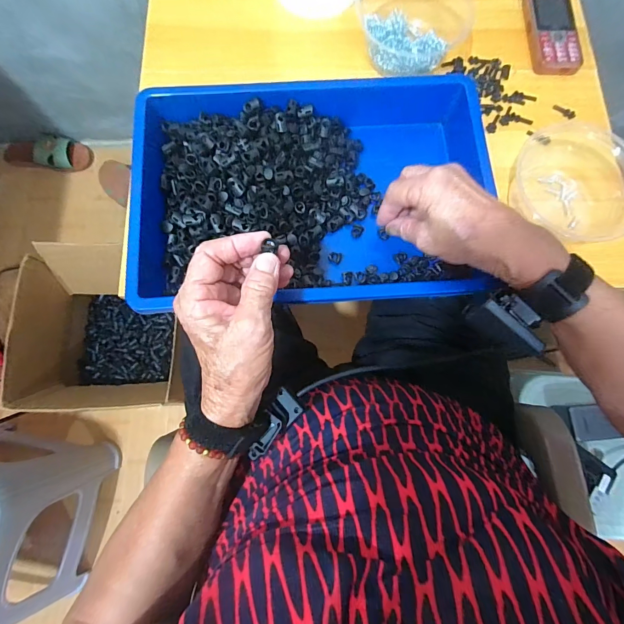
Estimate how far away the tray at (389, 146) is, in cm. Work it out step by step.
Edges: (130, 201), (495, 184)
Physical span across the line of sight: about 41.3 cm
Apparent span = sqrt((495 - 130)^2 + (201 - 184)^2) = 365 px
Focal length: about 360 px
Distance from the camera = focal length * physical span / apparent span = 360 * 41.3 / 365 = 40.7 cm
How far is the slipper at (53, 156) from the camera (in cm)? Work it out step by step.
Edges: (3, 146), (94, 157)
Physical span across the line of sight: about 24.7 cm
Apparent span = sqrt((94 - 3)^2 + (157 - 146)^2) = 92 px
Distance from the camera = focal length * physical span / apparent span = 360 * 24.7 / 92 = 96.7 cm
